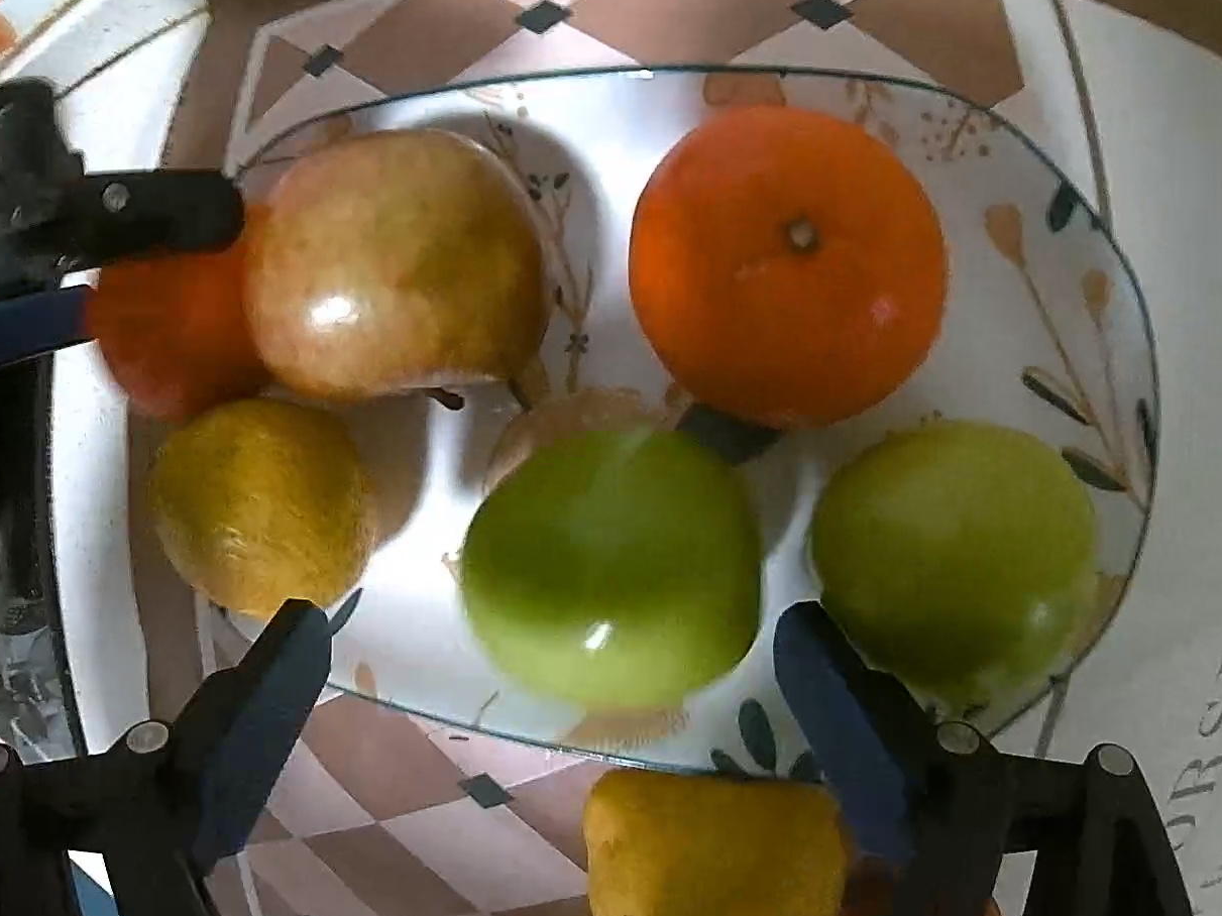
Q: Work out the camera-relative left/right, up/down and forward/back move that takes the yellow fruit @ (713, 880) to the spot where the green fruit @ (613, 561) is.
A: left: 23 millimetres, up: 69 millimetres, back: 1 millimetre
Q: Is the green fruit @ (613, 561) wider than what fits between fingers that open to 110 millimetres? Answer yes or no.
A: no
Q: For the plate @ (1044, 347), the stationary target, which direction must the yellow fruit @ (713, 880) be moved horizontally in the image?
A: right
